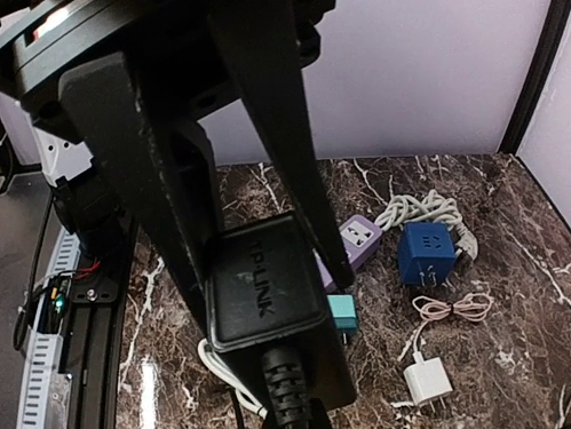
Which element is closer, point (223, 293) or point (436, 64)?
point (223, 293)

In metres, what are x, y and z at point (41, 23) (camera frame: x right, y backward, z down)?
(-0.062, -0.078, -0.048)

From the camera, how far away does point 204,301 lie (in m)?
0.090

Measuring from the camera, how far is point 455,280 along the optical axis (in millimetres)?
493

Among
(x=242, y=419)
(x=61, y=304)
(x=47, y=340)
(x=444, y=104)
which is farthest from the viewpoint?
(x=444, y=104)

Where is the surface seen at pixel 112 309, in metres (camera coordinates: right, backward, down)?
(-0.219, -0.454, 0.119)

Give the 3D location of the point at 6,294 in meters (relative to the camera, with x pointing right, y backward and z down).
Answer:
(-0.396, -0.452, 0.112)

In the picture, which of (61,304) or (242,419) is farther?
(61,304)

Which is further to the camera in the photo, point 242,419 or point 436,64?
point 436,64

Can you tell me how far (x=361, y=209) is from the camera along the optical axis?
0.583m

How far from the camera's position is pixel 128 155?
8.1 cm

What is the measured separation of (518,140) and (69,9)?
0.843 m

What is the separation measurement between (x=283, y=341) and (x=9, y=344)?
1.654 ft

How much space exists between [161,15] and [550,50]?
75.6 cm

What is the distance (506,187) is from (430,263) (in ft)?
0.994

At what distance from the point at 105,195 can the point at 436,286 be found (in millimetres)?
431

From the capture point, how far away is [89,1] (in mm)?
76

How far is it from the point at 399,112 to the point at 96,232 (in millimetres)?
533

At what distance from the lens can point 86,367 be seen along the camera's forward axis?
39.8cm

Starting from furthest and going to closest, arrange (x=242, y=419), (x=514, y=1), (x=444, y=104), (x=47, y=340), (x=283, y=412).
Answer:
(x=444, y=104)
(x=514, y=1)
(x=47, y=340)
(x=242, y=419)
(x=283, y=412)

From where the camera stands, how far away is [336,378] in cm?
8.7

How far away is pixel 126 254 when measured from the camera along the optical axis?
0.509 metres

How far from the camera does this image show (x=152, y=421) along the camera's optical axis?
1.181 ft
